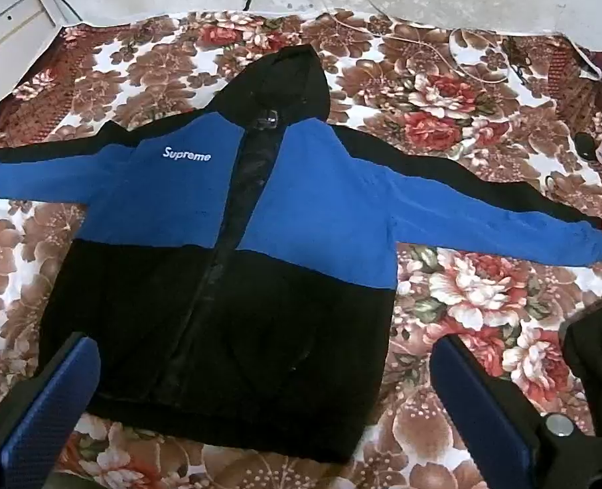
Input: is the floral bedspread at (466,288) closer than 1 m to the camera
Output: yep
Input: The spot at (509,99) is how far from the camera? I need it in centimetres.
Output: Depth: 93.1 cm.
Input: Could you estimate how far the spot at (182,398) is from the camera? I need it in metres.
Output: It's roughly 0.498 m from the lens.
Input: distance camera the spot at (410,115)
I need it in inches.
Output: Roughly 35.8 in from the viewpoint.
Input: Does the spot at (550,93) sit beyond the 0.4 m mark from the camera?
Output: yep
